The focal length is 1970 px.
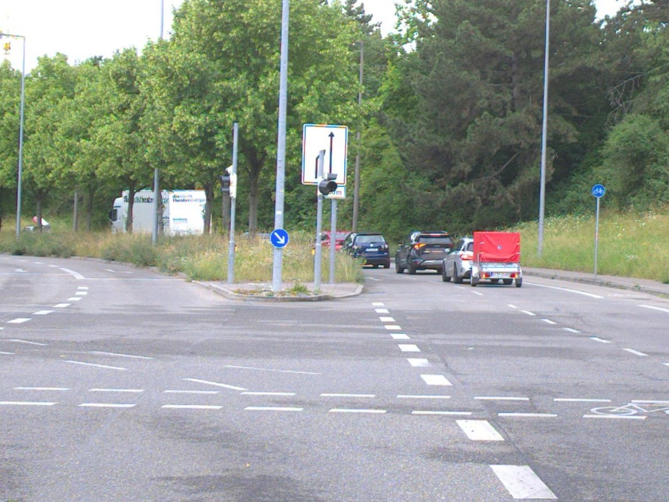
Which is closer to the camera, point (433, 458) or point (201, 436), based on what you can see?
point (433, 458)

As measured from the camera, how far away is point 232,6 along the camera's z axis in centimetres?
6257

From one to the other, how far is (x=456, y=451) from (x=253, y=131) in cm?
3925

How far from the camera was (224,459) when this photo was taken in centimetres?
1260

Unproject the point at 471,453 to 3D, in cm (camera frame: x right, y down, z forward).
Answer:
(92, 136, 1329)

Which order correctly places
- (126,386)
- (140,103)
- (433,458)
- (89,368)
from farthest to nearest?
(140,103) → (89,368) → (126,386) → (433,458)

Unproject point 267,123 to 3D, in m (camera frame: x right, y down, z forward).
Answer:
(-2.08, -3.93, 61.00)

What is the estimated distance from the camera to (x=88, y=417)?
50.4ft

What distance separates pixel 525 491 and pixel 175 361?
11.5 metres

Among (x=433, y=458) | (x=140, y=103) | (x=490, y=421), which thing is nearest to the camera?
(x=433, y=458)

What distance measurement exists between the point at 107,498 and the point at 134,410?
528cm

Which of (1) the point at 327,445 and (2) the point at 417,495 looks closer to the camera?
(2) the point at 417,495

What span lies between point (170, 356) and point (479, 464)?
11.2 m

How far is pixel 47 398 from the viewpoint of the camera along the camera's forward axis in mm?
17286

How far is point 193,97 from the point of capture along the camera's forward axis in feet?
203

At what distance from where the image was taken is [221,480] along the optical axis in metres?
11.6

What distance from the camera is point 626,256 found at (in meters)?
69.2

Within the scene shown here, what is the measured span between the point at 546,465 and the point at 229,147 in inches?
1940

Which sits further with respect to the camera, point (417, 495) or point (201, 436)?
point (201, 436)

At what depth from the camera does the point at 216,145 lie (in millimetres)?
61372

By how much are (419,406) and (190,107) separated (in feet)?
149

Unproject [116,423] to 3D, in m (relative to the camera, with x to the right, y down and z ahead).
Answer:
(-1.65, 1.29, 14.88)

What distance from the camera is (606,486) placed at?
454 inches
